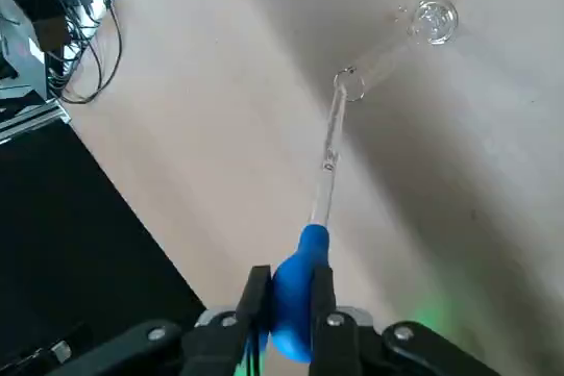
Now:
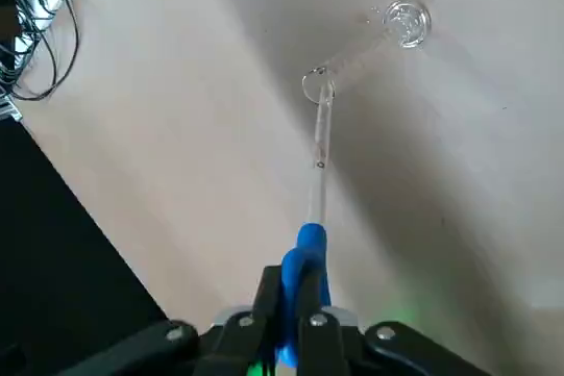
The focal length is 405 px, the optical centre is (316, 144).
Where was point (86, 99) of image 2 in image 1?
[128, 101]
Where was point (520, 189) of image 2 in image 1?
[551, 180]
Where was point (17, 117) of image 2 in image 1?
[66, 119]
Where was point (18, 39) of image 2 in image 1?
[66, 47]
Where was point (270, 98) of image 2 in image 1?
[302, 96]
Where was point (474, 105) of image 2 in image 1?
[503, 99]
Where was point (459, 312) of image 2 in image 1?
[491, 304]
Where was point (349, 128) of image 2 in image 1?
[380, 124]
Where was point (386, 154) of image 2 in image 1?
[416, 149]
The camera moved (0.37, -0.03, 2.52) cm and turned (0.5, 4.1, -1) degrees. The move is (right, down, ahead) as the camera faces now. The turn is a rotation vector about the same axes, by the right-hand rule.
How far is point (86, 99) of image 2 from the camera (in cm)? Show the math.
Match in image 1: (128, 101)
Lens distortion: small
With the camera's turn undone = (128, 101) rotated by (-0.5, -4.1, 1) degrees = (92, 99)
Parallax in x = 92 - 86 = 6 px, too small to triangulate
Estimated depth ≈ 93.8 cm
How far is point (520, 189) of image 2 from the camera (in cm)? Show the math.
Match in image 1: (551, 180)
Lens distortion: small
With the camera's turn undone = (551, 180) rotated by (-0.5, -4.1, 1) degrees = (513, 186)
Parallax in x = 513 - 520 = -7 px, too small to triangulate
Estimated depth ≈ 52.9 cm
